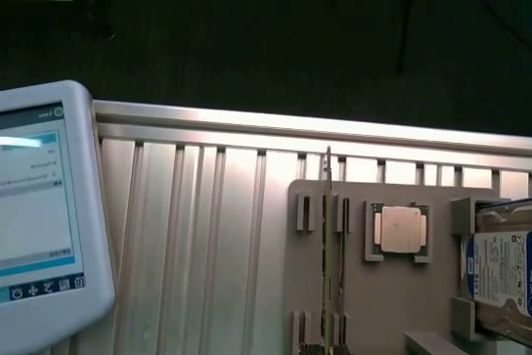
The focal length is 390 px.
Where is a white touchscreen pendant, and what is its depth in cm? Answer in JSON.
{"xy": [44, 223], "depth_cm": 32.5}
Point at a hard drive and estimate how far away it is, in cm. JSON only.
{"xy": [528, 272], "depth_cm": 26.4}
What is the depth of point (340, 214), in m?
0.350
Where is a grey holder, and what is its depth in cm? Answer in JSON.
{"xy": [386, 300], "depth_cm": 36.3}
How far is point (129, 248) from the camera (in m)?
0.362
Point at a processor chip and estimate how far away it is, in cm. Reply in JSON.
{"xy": [401, 231], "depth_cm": 35.7}
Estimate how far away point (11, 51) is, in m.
1.196
